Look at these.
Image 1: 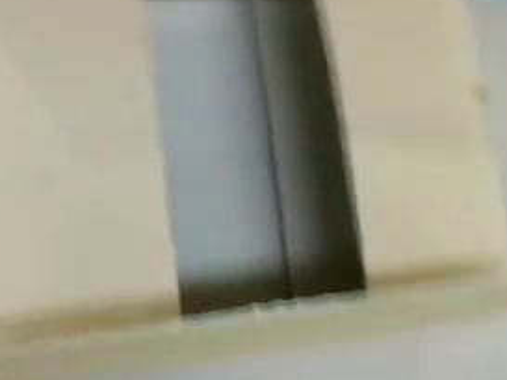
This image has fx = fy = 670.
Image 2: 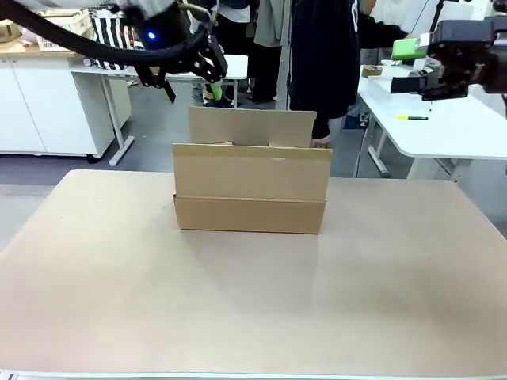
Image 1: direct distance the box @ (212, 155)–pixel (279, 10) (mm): 131
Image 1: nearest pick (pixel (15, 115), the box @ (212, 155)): pixel (15, 115)
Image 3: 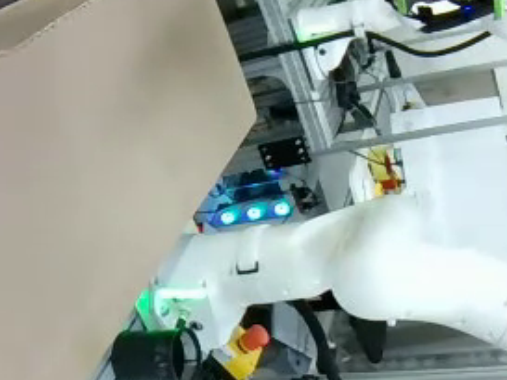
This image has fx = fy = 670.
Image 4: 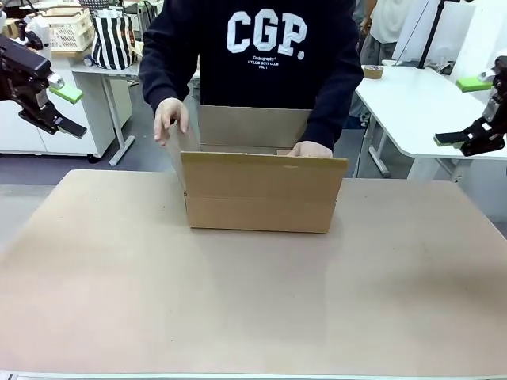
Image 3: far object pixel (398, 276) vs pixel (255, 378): pixel (255, 378)
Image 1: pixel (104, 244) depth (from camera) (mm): 348
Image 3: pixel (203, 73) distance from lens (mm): 953
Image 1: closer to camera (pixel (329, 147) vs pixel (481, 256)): pixel (481, 256)
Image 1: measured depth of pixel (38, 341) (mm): 334
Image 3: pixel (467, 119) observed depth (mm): 2040
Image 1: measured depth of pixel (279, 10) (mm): 524
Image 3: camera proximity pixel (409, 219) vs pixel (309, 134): pixel (409, 219)
